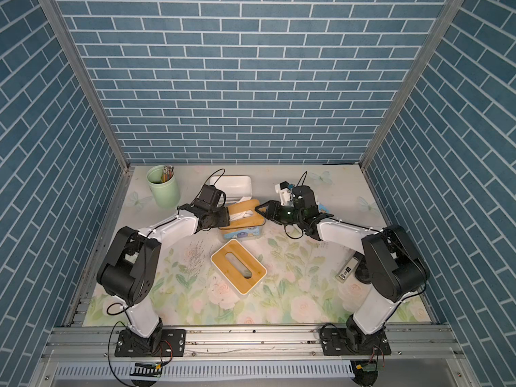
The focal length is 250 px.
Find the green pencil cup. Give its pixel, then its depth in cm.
(166, 194), 101.9 cm
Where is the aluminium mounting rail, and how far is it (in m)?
(63, 345), 0.760 m
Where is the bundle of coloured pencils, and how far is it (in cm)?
(167, 171), 95.8 cm
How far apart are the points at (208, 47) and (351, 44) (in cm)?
48.4
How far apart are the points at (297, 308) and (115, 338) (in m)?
0.57
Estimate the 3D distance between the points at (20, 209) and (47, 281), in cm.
24.3
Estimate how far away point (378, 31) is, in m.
0.82
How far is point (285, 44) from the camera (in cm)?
84.2
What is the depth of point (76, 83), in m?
0.90
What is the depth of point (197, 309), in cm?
81.4
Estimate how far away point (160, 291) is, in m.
0.85
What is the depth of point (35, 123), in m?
0.71
